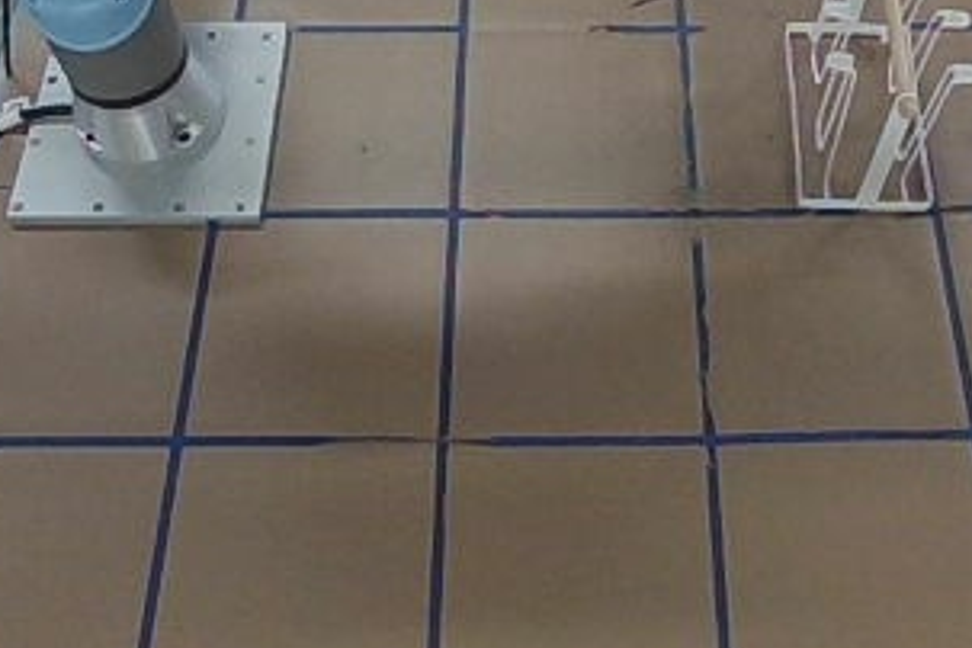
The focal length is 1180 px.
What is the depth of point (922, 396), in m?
1.08
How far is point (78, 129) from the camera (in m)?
1.20
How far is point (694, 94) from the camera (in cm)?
125.4
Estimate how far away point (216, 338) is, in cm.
111.6
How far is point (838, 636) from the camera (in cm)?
97.5
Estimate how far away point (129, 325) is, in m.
1.12
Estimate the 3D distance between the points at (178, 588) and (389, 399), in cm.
23.9
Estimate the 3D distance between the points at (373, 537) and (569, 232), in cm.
34.9
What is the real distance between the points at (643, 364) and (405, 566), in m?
0.28
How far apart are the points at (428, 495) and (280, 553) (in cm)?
13.3
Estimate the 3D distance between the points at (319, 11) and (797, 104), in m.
0.53
